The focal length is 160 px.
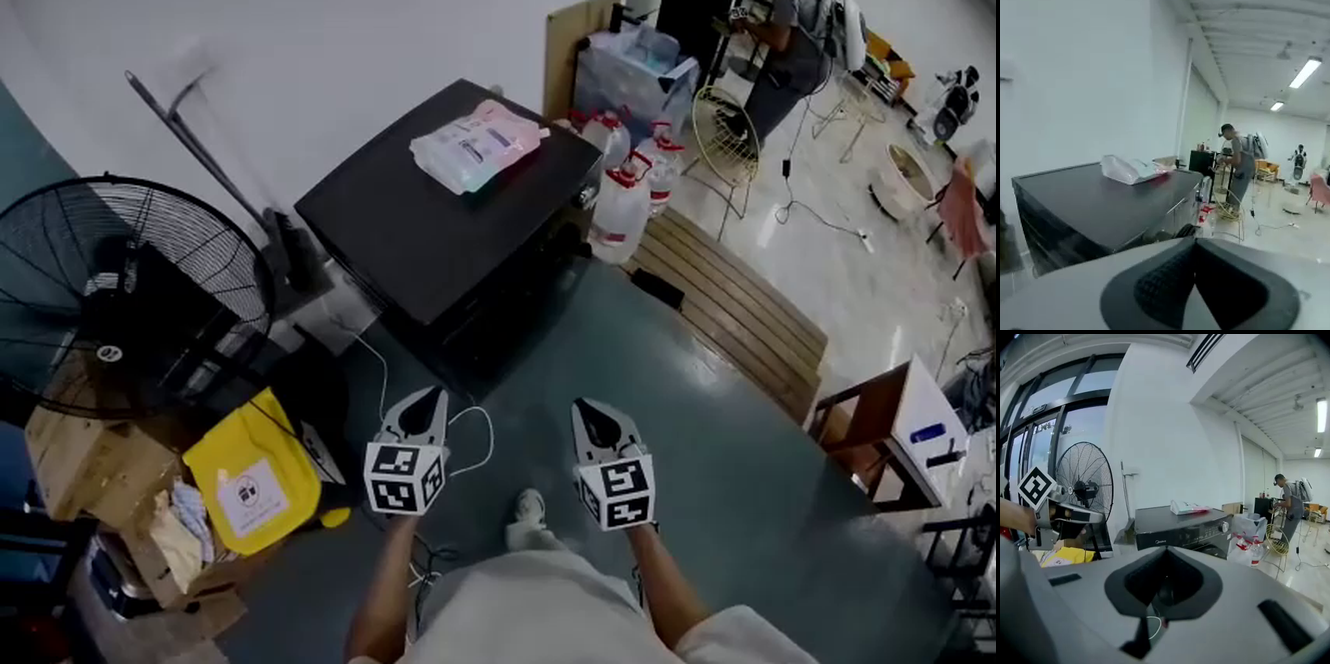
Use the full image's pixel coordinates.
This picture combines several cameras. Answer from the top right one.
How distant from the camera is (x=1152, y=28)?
1.281 m

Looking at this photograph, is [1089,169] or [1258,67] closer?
[1089,169]

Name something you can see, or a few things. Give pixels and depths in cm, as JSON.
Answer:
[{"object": "machine", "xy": [1101, 205], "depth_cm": 40.2}]

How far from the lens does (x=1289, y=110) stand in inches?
160.09

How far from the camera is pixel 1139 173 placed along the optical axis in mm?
553

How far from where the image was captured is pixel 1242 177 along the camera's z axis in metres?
2.317

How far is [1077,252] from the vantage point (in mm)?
308

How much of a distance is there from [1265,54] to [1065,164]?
3.291 m

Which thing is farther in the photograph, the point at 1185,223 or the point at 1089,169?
the point at 1089,169

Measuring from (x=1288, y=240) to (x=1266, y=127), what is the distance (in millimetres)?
3593

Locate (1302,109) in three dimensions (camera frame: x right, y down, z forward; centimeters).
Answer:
(428.7, -177.2, 392.2)

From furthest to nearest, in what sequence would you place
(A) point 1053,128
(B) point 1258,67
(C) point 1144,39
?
(B) point 1258,67, (C) point 1144,39, (A) point 1053,128

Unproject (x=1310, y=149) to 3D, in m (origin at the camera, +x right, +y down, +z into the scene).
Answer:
(4.476, -0.454, 3.868)

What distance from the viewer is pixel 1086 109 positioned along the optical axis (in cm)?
97.1

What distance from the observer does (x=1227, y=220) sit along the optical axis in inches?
99.79

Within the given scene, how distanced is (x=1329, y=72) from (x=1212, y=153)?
2.809m

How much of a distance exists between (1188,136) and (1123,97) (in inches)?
81.34

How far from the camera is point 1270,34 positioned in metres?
1.616
